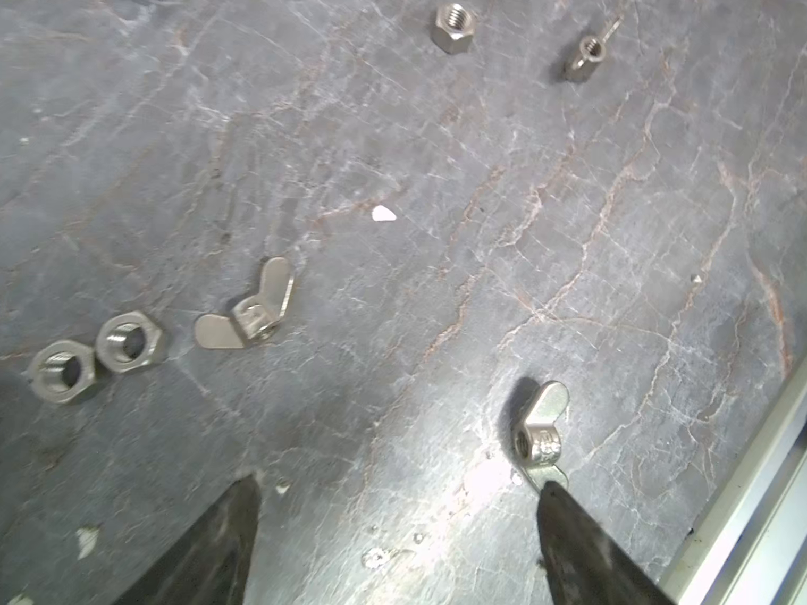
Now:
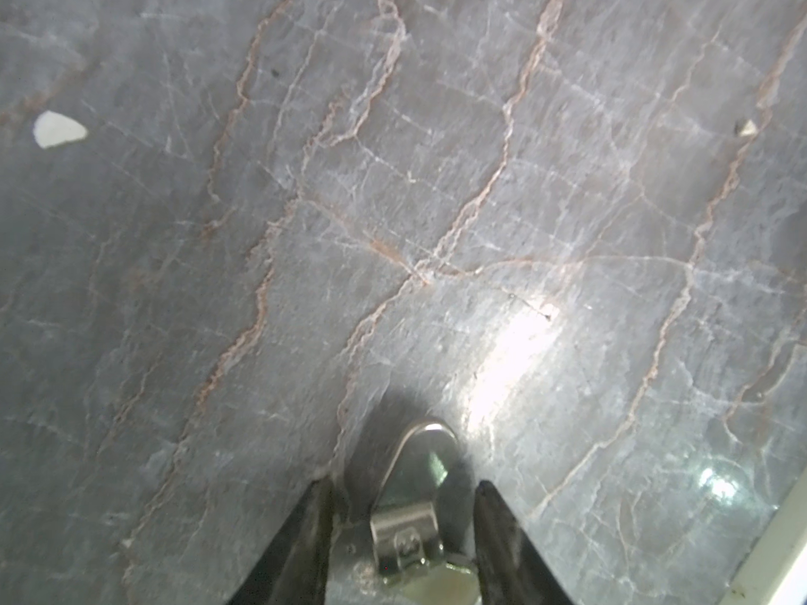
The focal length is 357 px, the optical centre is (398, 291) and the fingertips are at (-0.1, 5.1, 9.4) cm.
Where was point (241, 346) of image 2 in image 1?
[449, 332]
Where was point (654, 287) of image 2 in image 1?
[652, 347]
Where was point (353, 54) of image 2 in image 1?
[517, 209]
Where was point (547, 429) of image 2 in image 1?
[596, 411]
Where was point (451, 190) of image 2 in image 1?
[556, 278]
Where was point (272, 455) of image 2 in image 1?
[456, 392]
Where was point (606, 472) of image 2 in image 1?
[626, 442]
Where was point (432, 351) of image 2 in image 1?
[540, 355]
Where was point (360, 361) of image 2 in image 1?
[505, 353]
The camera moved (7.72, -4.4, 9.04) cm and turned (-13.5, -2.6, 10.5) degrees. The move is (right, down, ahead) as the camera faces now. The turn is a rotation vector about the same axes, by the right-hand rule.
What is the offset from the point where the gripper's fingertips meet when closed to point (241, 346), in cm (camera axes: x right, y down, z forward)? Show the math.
Same point in image 1: (449, 332)
Lens distortion: small
Without the rotation = (449, 332) rotated by (13.5, 2.6, -10.5) degrees = (465, 236)
Shift in x = 465 − 241 = 224 px
Pixels from centre = 465 − 398 = 67 px
Depth = (focal length × move right − pixels from centre × move ahead) / shift = (357 × 7.72 − 67 × 9.04) / 224 = (2756.04 − 605.68) / 224 = 2150.36 / 224 = 9.6 cm
Right of the camera = (x − centre x) × depth / focal length = (241 − 398) × 9.6 / 357 = -4.2 cm
Down from the camera = (y − centre y) × depth / focal length = (346 − 291) × 9.6 / 357 = 1.5 cm
Offset = (right, down, depth) − fingertips = (-4.2, 1.5, 9.6) − (-0.1, 5.1, 9.4) = (-4.1, -3.6, 0.2) cm
Would closing now pinch that exact spot? no
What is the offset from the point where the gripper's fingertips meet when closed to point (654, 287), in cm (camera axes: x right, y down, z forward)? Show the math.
Same point in image 1: (652, 347)
Lens distortion: small, but non-square pixels can throw off triangulation
Estimated depth ≈ 10.6 cm
Right of the camera = (x − centre x) × depth / focal length = (654 − 398) × 10.6 / 357 = 7.6 cm
Down from the camera = (y − centre y) × depth / focal length = (287 − 291) × 10.6 / 357 = -0.1 cm
Offset = (right, down, depth) − fingertips = (7.6, -0.1, 10.6) − (-0.1, 5.1, 9.4) = (7.7, -5.2, 1.2) cm
Would closing now pinch that exact spot? no
